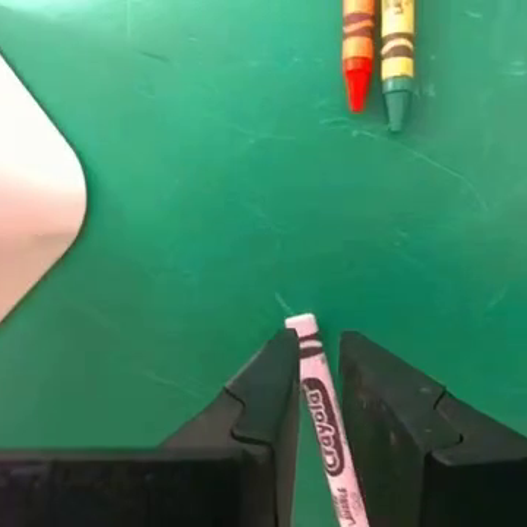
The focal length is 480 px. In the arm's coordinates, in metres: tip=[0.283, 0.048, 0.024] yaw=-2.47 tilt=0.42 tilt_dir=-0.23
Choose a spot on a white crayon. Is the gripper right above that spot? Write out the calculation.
White crayon: pixel (319, 417)
Spot straight below the gripper: (340, 329)
Error right in the picture ≈ -0.006 m
Error up in the picture ≈ -0.026 m
Picture right, in the arm's axes = (cos(yaw), sin(yaw)) = (cos(-2.47), sin(-2.47)) = (-0.783, -0.622)
Picture up, in the arm's axes = (-sin(yaw), cos(yaw)) = (0.622, -0.783)
Move = error right × picture right + error up × picture up = -0.006 × (-0.783, -0.622) + (-0.026) × (0.622, -0.783) = (-0.011, 0.024) m
Goal = tip + move = (0.283, 0.048) + (-0.011, 0.024) = (0.272, 0.072) m
Length of the move = √((-0.011)² + 0.024²) = 0.026 m
Lined up (within 0.02 m)? 0.026 ≥ 0.02, so no
